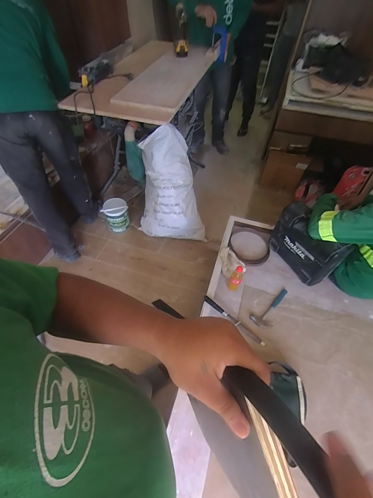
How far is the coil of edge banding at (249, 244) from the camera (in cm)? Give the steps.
Edge pixels: (228, 246), (268, 246)
Physical size ≈ 22.8 cm
Size in the image = 268 − 228 = 40 px
Focal length ≈ 230 px
Distance from the camera = focal length × physical size / size in the image = 230 × 22.8 / 40 = 131.1 cm
